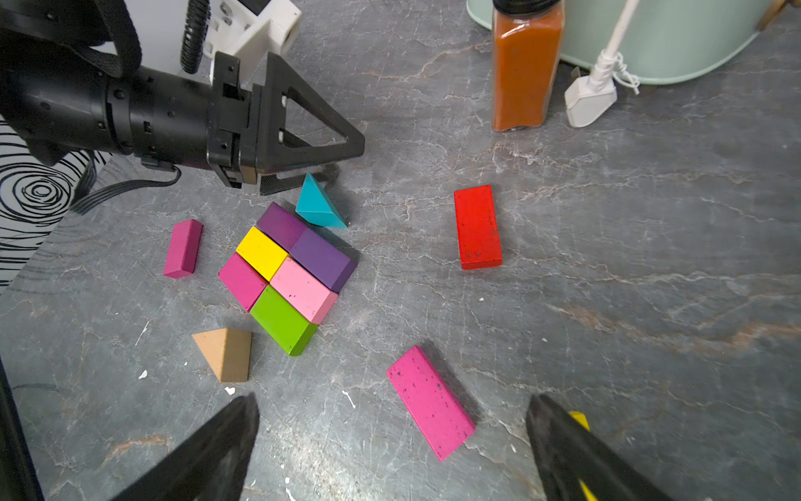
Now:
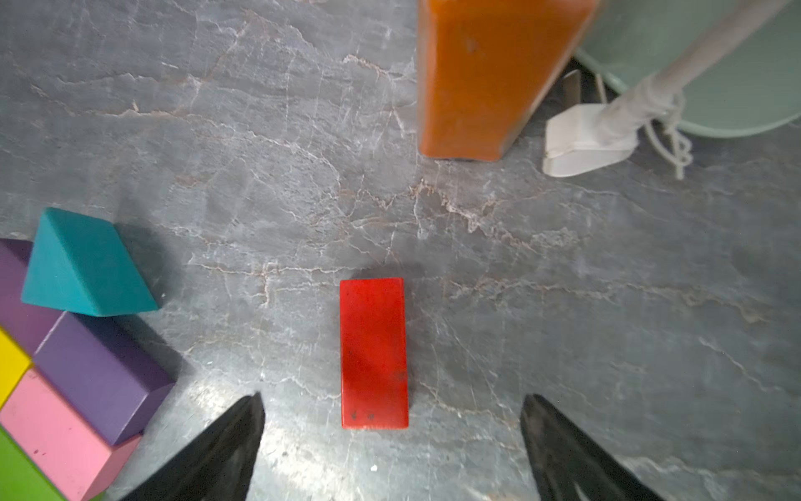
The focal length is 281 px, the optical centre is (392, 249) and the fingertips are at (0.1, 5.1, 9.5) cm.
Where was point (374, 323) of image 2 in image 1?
[474, 208]
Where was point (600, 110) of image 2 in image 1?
[589, 76]
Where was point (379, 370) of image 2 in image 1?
[480, 231]
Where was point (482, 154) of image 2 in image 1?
[530, 120]
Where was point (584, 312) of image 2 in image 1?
[612, 194]
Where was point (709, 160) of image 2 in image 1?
[684, 102]
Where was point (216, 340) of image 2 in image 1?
[380, 241]
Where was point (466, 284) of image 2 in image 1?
[530, 191]
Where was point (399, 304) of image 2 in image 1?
[489, 197]
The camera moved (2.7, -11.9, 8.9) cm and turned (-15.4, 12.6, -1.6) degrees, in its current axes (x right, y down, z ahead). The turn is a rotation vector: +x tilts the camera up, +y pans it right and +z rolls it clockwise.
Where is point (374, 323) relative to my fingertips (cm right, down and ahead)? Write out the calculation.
In image 1: (474, 208)
Lens distortion: small
Without the rotation = (474, 208) rotated by (15.4, -12.6, 1.6) degrees = (416, 130)
Shift in y = 130 - 323 = -193 px
Pixels from centre = 130 - 249 = -119 px
Depth = (focal length * move down - pixels from centre * move ahead) / shift = (281 * (-11.9) - (-119) * 8.9) / (-193) = (-3343.9 - (-1059.1)) / (-193) = -2284.8 / (-193) = 11.8 cm
Right of the camera ~ -0.7 cm
Down from the camera ~ 2.9 cm
Offset = (right, down, depth) - fingertips = (-0.7, 2.9, 11.8) - (0.1, 5.1, 9.5) = (-0.8, -2.2, 2.3) cm
Between the fingers? no
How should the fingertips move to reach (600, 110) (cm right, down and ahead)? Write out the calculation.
In image 1: (589, 76)
Lens distortion: small, but non-square pixels can throw off triangulation
Depth by eye ~ 10.1 cm
Right of the camera ~ 7.5 cm
Down from the camera ~ -4.7 cm
Offset = (right, down, depth) - fingertips = (7.5, -4.7, 10.1) - (0.1, 5.1, 9.5) = (7.4, -9.8, 0.6) cm
Between the fingers? no
